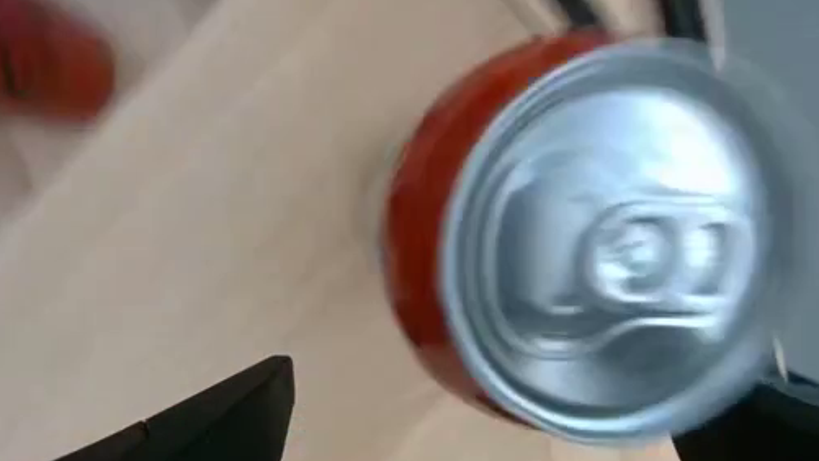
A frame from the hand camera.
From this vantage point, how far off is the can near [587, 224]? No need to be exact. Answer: 3 in
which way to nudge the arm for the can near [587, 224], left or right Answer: right
